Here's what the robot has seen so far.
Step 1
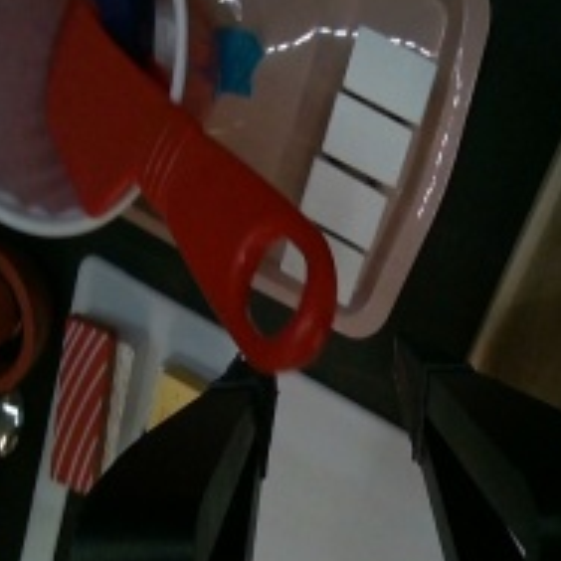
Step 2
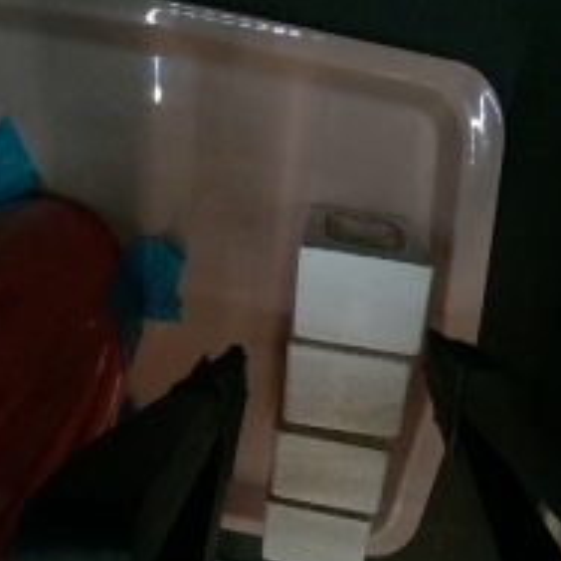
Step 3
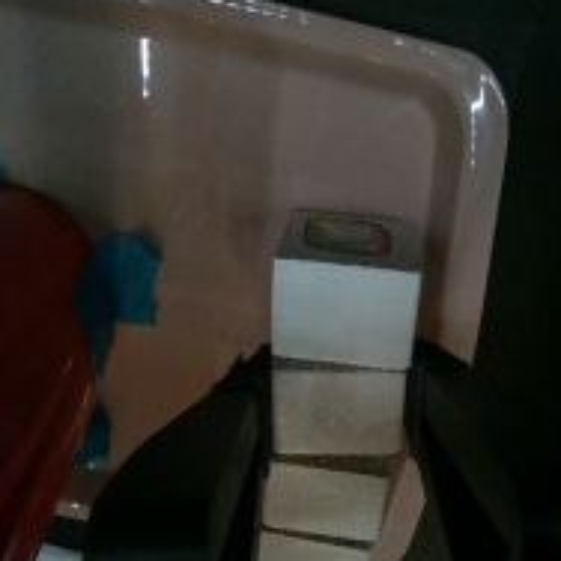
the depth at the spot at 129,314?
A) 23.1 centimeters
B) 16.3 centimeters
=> B)
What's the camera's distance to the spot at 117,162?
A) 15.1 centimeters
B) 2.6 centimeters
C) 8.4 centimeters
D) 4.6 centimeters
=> A)
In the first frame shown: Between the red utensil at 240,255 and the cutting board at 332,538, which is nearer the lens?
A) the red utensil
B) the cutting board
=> A)
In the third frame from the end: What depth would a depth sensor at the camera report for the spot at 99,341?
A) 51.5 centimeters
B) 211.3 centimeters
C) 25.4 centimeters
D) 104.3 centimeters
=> C)
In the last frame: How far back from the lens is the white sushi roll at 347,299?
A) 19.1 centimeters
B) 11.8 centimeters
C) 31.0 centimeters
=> B)
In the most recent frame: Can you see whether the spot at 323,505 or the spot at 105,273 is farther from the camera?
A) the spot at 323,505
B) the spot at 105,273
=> B)
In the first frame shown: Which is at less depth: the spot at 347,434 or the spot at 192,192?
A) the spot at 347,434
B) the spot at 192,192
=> B)
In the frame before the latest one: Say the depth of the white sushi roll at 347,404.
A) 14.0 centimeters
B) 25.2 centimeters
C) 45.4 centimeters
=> A)
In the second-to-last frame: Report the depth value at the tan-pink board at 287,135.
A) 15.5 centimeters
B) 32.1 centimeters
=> A)
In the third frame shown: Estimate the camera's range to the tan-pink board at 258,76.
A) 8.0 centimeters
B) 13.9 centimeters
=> B)
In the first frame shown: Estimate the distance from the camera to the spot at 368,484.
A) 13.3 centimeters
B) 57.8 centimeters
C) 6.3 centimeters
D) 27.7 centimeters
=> D)
